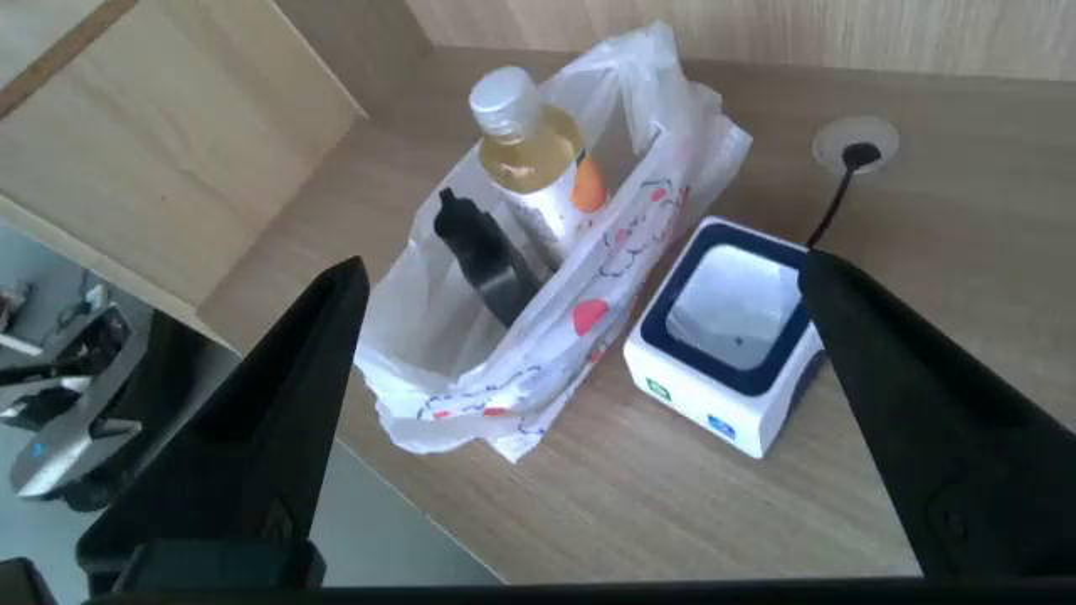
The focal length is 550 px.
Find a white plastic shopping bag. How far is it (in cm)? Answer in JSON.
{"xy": [555, 320], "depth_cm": 34.6}
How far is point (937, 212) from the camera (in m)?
0.366
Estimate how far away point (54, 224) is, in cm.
53.8
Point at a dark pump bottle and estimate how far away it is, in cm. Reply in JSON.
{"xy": [488, 261], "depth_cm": 35.9}
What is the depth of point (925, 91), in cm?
42.2
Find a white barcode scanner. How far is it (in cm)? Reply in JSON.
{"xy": [730, 336], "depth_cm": 30.8}
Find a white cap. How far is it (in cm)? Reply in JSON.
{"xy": [505, 101], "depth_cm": 31.7}
